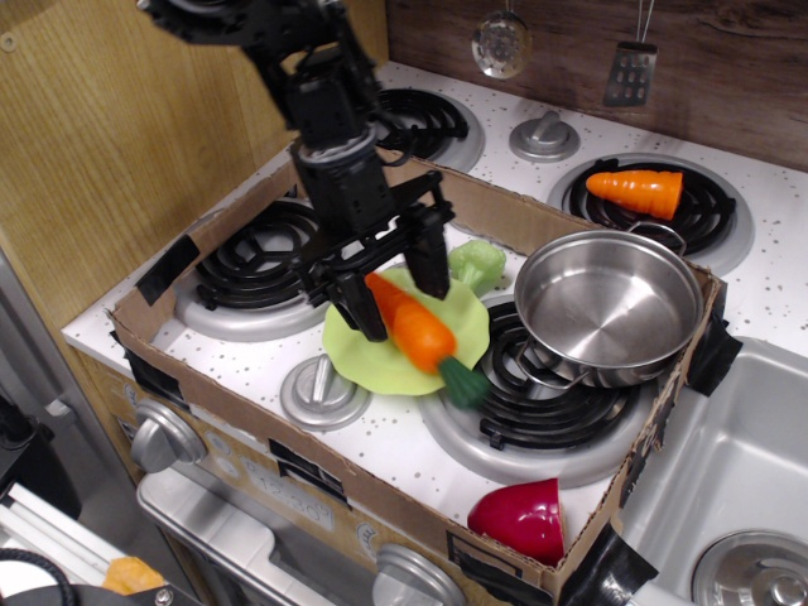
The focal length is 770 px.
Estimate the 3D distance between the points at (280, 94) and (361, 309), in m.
0.117
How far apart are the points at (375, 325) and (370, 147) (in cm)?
9.8
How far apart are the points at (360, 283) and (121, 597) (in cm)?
18.9
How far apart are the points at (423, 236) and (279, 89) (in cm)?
10.7
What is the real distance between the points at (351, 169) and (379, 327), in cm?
8.9
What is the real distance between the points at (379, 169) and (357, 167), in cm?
1.3
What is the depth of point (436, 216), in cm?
41.6
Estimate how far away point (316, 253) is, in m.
0.390
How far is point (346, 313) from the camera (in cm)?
43.1
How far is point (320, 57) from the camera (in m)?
0.388
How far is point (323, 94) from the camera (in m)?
0.359
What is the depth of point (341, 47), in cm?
34.6
